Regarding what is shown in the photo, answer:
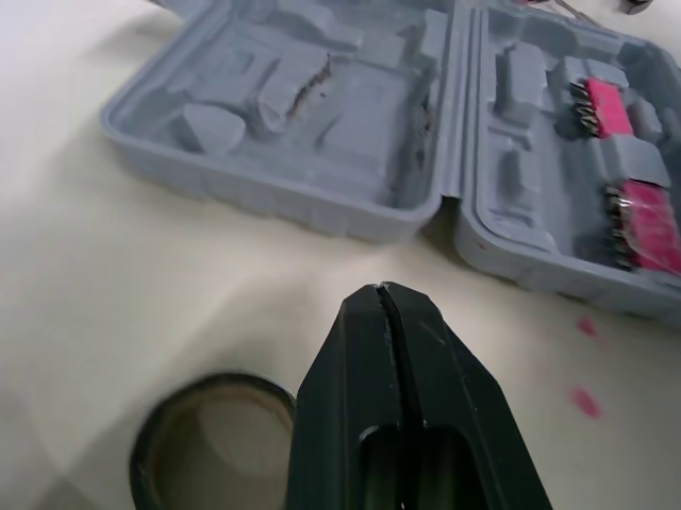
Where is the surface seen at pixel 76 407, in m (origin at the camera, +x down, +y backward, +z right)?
(0.039, -0.105, -0.067)

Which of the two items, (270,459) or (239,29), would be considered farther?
(239,29)

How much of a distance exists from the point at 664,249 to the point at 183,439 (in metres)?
0.17

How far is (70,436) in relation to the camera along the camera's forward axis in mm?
102

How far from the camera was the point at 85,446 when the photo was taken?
3.96 inches

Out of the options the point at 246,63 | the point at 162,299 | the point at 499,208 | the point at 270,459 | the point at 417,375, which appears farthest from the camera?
the point at 246,63

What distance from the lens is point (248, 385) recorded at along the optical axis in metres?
0.11

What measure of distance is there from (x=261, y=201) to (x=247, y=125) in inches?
1.79

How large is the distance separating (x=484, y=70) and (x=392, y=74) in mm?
44

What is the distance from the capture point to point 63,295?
12.3 cm

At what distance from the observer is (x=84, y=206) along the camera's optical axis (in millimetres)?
141

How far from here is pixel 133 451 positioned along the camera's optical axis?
101 mm

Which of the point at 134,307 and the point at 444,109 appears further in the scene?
the point at 444,109

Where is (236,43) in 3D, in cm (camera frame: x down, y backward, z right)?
(-10.5, -20.7, -5.2)

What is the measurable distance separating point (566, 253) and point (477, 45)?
0.12 meters

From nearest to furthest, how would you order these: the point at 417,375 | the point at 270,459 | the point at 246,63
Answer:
the point at 417,375, the point at 270,459, the point at 246,63

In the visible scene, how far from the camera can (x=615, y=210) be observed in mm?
163

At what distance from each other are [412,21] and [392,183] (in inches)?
5.39

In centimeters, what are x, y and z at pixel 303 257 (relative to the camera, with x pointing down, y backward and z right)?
(0.1, -14.1, -1.2)

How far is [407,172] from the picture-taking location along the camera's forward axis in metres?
0.17

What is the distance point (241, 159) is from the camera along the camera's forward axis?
0.529 ft

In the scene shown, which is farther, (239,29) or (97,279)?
(239,29)

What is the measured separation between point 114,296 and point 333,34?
17.3cm
